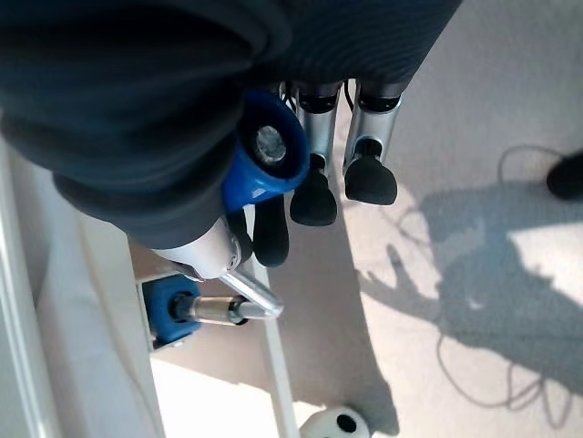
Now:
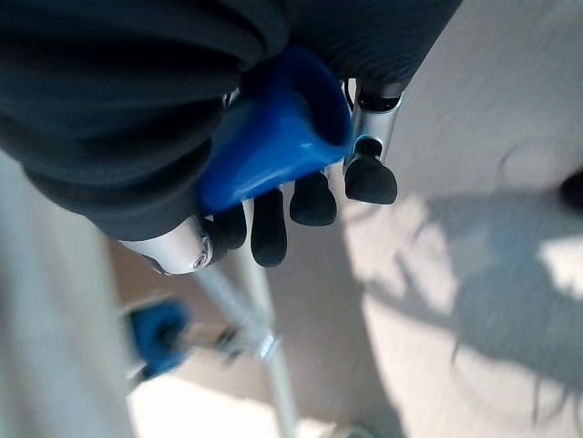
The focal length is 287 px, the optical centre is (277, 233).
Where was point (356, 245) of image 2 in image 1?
[351, 234]
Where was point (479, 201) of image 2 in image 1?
[468, 193]
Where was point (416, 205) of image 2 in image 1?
[409, 196]
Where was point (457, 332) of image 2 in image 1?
[445, 317]
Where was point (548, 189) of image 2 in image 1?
[535, 181]
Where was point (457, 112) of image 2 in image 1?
[449, 107]
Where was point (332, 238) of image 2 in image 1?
[329, 228]
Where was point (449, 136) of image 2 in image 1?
[441, 130]
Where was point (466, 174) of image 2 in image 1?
[457, 167]
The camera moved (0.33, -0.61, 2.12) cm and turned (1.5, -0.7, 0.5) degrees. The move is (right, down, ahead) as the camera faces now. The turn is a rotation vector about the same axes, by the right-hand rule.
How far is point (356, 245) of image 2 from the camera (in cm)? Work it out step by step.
Same point in image 1: (351, 234)
Lens distortion: small
With the camera's turn undone = (351, 234) rotated by (-1.5, 0.7, -0.5) degrees = (355, 241)
Parallax in y = 241 - 245 = -4 px, too small to triangulate
Depth ≈ 50.3 cm
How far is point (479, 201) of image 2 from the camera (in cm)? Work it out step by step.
Same point in image 1: (468, 193)
Lens distortion: small
With the camera's turn undone = (468, 193) rotated by (-1.5, 0.7, -0.5) degrees = (472, 199)
Parallax in x = 472 - 479 = -7 px, too small to triangulate
Depth ≈ 43.4 cm
